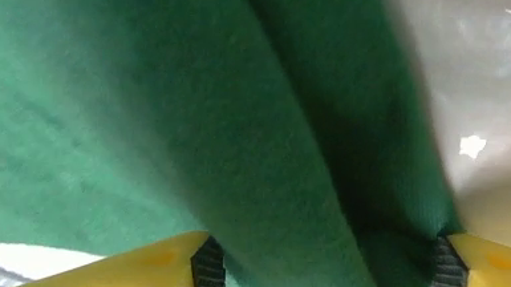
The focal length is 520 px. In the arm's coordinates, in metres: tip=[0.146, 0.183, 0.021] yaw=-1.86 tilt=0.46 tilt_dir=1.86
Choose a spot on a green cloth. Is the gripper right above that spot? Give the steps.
Green cloth: at (149, 49)
Going straight down, the gripper lands at: (335, 244)
Offset right in the image ≈ -0.036 m
Offset up in the image ≈ 0.031 m
Image right, in the arm's axes = (cos(yaw), sin(yaw)) = (cos(-1.86), sin(-1.86)) = (-0.285, -0.958)
Image up, in the arm's axes = (-sin(yaw), cos(yaw)) = (0.958, -0.285)
Move = offset right × image right + offset up × image up = -0.036 × (-0.285, -0.958) + 0.031 × (0.958, -0.285) = (0.040, 0.026) m
Target = tip + move = (0.146, 0.183) + (0.040, 0.026) = (0.186, 0.209) m
Distance to move = √(0.040² + 0.026²) = 0.048 m
Lined up (within 0.02 m)? 0.048 ≥ 0.02, so no
